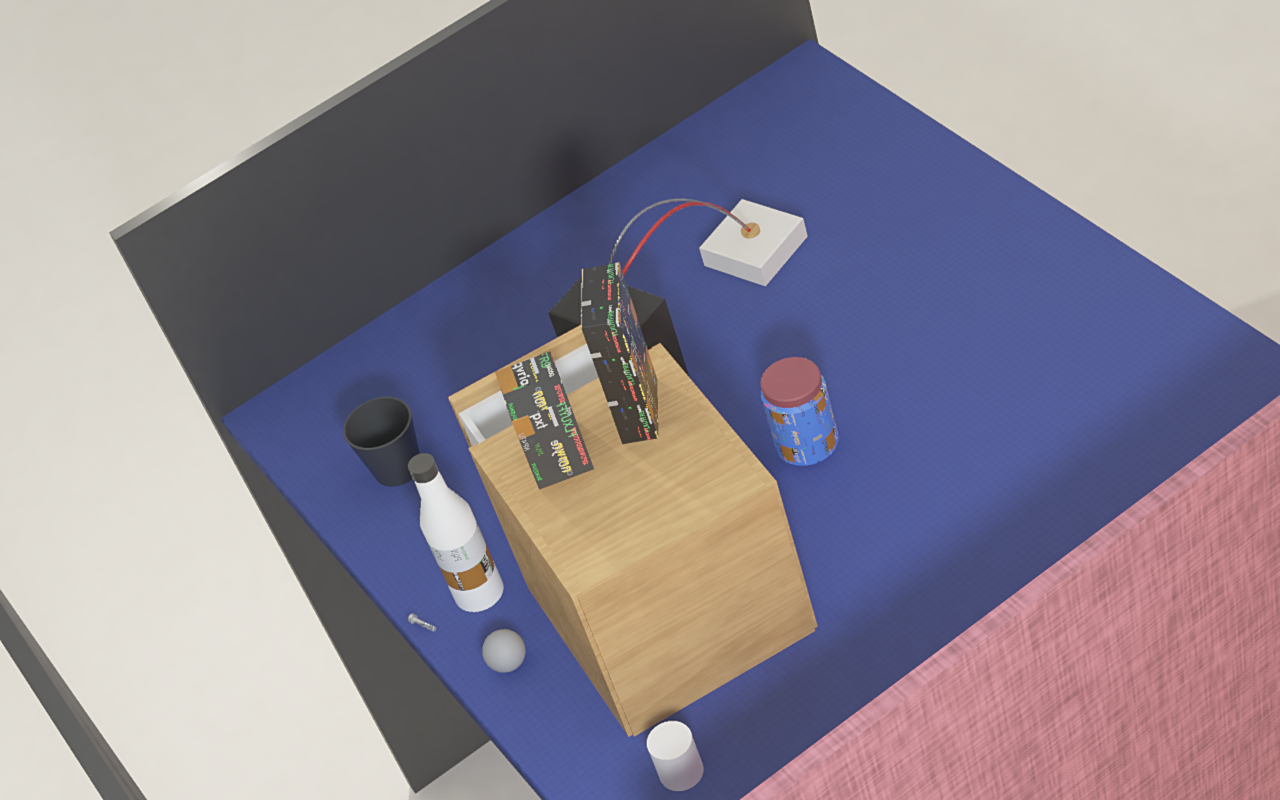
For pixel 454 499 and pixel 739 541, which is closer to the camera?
pixel 739 541

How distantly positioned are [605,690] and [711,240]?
0.726m

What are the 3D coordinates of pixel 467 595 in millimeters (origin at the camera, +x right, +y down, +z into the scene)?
(-200, 227, 2604)

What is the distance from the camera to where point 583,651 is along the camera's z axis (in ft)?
7.979

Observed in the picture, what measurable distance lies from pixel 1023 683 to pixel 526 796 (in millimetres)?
1510

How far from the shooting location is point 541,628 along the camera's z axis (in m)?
2.586

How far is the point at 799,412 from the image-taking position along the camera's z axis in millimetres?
2589

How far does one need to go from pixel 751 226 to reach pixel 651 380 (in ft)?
1.798

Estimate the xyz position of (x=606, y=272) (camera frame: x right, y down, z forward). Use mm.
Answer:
(-35, -132, 2329)

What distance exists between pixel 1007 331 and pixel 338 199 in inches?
34.04

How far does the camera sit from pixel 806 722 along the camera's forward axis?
7.913 ft

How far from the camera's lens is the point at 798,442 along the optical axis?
2626 millimetres

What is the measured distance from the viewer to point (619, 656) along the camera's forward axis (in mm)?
2361

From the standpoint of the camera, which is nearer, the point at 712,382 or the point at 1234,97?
the point at 712,382

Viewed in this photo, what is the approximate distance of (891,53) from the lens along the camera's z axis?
4572mm

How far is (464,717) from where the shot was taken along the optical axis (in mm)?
3551

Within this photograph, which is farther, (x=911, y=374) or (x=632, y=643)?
(x=911, y=374)
